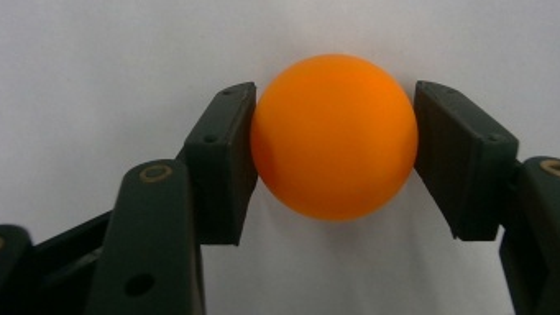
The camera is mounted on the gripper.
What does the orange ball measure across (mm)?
Best guess: 37 mm.
